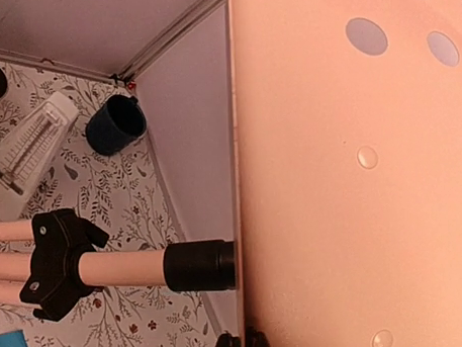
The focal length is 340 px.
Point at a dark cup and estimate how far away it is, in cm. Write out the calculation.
Pixel: (126, 120)
Opposite edges: (88, 141), (139, 107)
Span in pixels = √((139 - 88)² + (141 - 107)²) = 61 px
Actual span ≈ 11.4 cm
Depth = focal length × actual span / span in pixels = 340 × 11.4 / 61 = 63.5 cm
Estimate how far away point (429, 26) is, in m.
0.15
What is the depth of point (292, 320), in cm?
10.2
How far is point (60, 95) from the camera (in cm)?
33.9
